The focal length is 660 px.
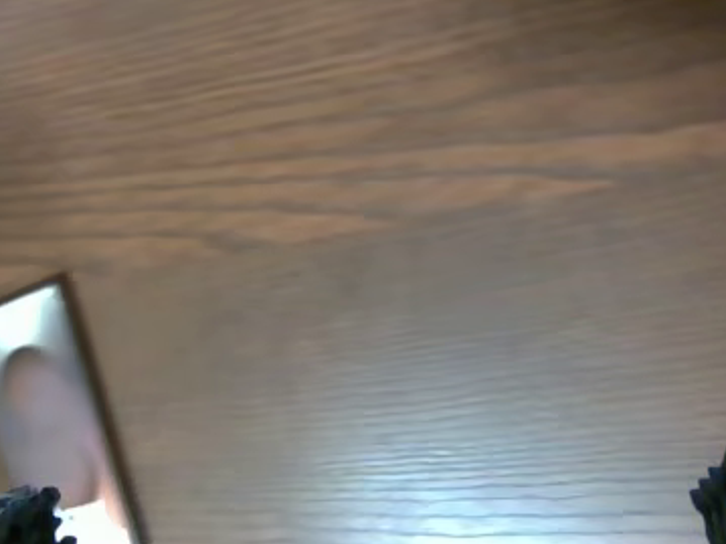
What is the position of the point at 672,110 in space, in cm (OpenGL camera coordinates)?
(14.1, 7.4, -30.1)

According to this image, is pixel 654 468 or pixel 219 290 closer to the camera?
pixel 654 468

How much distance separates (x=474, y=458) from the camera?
12.57 inches

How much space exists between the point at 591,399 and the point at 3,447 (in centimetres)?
33.6

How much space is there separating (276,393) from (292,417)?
15 millimetres

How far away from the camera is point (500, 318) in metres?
0.32

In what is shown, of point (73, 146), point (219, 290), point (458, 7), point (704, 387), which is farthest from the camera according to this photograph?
point (73, 146)

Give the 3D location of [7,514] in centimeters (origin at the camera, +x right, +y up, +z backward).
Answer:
(-4.7, -3.2, -8.5)

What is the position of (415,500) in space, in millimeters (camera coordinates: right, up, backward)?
(26, -114, -326)

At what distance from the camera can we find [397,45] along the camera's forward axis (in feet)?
1.10

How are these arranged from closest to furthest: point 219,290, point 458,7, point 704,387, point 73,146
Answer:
point 704,387 → point 458,7 → point 219,290 → point 73,146

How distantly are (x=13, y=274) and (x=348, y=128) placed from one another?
223 mm

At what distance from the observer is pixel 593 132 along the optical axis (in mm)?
309

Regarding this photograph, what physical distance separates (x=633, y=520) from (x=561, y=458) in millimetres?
42

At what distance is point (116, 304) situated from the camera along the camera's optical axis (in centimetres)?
37.3

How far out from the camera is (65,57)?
386 millimetres

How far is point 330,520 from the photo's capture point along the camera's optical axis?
337 millimetres

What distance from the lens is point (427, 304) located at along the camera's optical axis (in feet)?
1.07

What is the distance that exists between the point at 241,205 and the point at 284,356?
0.09 meters

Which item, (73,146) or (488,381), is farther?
(73,146)

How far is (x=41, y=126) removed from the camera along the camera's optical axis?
389 millimetres

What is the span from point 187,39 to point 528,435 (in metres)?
0.28

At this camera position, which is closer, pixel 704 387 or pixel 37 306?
pixel 704 387
